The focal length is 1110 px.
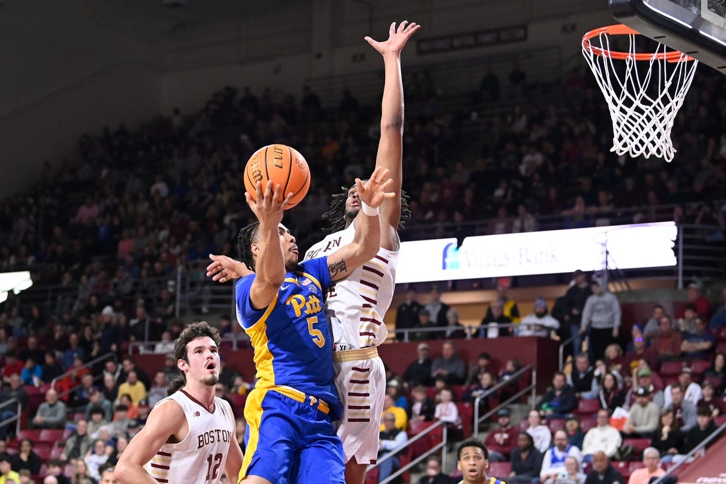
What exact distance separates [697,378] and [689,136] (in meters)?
5.73

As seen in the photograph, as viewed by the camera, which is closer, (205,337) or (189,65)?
(205,337)

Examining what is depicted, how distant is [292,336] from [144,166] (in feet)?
66.1

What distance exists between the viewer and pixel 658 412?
38.8 ft

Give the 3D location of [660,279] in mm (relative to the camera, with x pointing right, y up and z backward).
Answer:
(4217, -533, -15695)

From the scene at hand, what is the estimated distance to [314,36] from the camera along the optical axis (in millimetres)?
24844

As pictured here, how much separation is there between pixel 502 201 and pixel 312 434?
1309 cm

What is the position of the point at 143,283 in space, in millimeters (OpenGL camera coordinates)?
(-3907, -741, -19750)

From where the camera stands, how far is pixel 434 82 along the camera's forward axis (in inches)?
902

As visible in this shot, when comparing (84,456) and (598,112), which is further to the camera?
(598,112)

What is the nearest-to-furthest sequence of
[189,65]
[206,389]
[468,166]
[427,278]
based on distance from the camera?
[206,389], [427,278], [468,166], [189,65]

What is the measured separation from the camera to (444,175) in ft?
64.1

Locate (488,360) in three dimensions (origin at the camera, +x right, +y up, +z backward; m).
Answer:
(1.61, -1.52, -14.20)

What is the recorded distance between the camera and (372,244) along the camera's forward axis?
506 centimetres

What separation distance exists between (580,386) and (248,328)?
8606mm

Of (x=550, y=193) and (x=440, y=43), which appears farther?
(x=440, y=43)

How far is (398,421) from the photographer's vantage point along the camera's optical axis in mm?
13391

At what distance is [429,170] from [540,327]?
21.5 ft

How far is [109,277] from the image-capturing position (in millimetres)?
20844

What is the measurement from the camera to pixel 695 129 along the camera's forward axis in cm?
1717

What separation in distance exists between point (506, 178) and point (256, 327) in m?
13.6

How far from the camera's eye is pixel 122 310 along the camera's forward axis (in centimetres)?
1920

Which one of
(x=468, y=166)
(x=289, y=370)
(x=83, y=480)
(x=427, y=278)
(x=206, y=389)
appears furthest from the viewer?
(x=468, y=166)
